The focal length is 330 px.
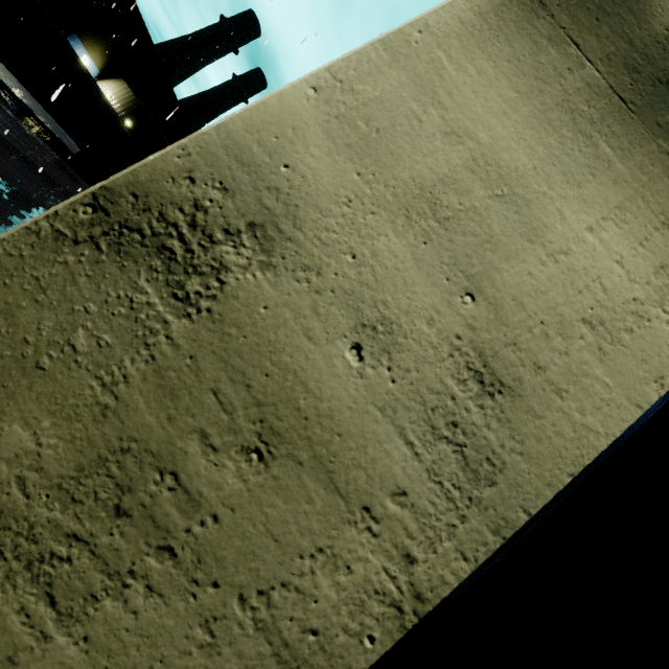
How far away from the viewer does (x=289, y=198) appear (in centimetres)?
62

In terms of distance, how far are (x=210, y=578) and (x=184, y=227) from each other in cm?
57

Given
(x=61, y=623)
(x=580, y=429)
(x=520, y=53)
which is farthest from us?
(x=520, y=53)

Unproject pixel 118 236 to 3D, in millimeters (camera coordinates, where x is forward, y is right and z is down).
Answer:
(579, -374, -169)

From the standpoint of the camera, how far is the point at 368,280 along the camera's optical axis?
610 mm

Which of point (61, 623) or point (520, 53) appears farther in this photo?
point (520, 53)

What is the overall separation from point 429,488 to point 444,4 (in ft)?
3.26

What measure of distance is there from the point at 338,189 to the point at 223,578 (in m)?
0.68

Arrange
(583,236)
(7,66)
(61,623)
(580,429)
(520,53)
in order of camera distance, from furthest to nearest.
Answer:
(7,66) > (520,53) > (583,236) > (580,429) > (61,623)

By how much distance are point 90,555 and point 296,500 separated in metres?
0.31

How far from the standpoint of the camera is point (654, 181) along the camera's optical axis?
2.31ft

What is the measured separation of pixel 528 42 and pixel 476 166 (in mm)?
340

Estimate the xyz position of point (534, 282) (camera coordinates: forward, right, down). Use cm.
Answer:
(64, 38, -10)

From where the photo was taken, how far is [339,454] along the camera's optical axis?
0.56 meters

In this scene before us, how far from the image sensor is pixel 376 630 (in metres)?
0.52

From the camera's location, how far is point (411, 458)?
57 cm

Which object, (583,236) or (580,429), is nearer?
(580,429)

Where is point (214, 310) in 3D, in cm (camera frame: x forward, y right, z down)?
(57, -21, -4)

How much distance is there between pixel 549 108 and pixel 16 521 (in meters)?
1.22

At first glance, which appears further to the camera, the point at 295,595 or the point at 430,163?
the point at 430,163

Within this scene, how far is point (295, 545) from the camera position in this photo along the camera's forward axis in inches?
20.8

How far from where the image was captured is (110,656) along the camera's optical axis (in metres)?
0.48

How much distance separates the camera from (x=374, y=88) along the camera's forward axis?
26.6 inches
